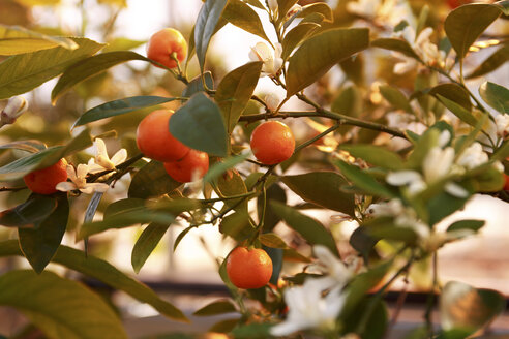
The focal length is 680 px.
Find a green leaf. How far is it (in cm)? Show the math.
Location: (119, 108)
Endpoints: (72, 125), (176, 98)
Size in pixels = √((176 - 72)² + (125 - 98)²) = 107 px
Physical size ≈ 7.2 cm
Distance from the camera = focal length · physical size / size in pixels = 680 · 7.2 / 107 = 45.8 cm
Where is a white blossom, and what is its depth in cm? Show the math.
Location: (80, 181)
Endpoints: (58, 183), (108, 187)
Size in pixels = √((108 - 58)² + (187 - 183)²) = 50 px
Physical size ≈ 3.5 cm
Distance from the camera = focal length · physical size / size in pixels = 680 · 3.5 / 50 = 47.6 cm
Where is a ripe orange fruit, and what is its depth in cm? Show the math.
Location: (159, 137)
Endpoints: (146, 116), (173, 160)
Size in pixels = √((173 - 146)² + (160 - 116)²) = 52 px
Physical size ≈ 3.3 cm
Distance from the camera = focal length · physical size / size in pixels = 680 · 3.3 / 52 = 43.2 cm
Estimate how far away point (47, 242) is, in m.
0.469
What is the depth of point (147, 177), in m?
0.503
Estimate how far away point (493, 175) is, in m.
0.380
